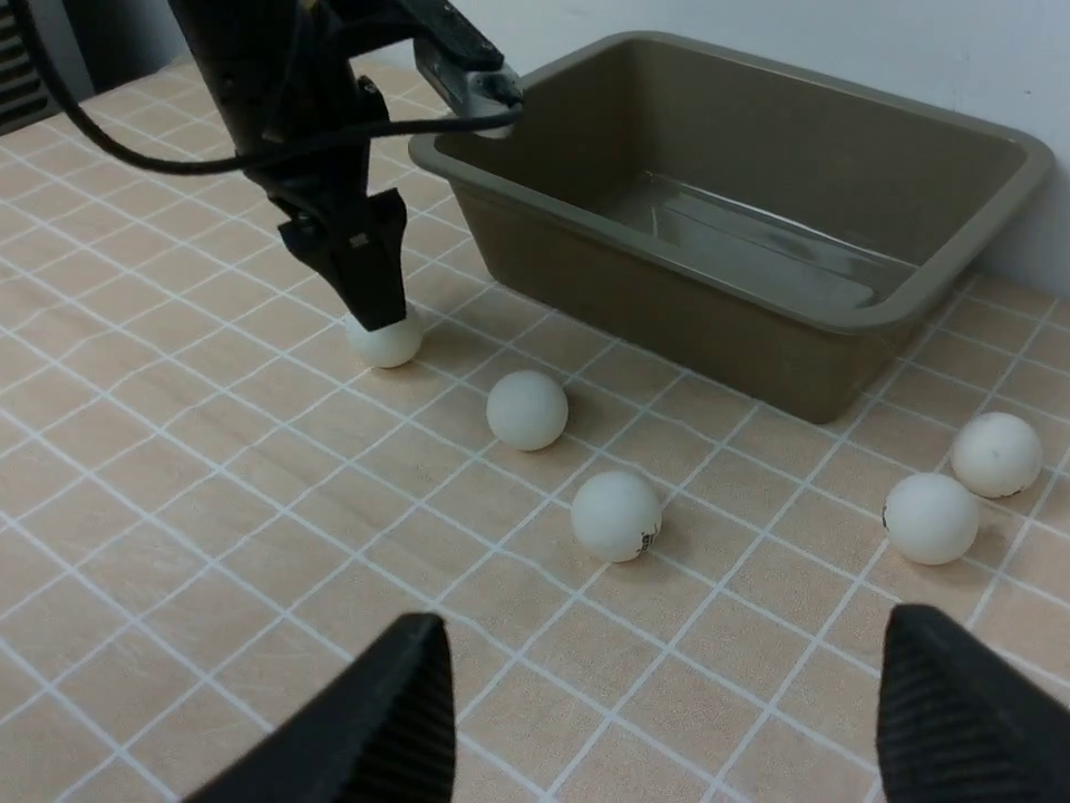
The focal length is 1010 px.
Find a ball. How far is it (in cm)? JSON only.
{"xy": [932, 509], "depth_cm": 42.7}
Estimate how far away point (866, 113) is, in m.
0.601
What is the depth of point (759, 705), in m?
0.396
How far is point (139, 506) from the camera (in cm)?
47.6
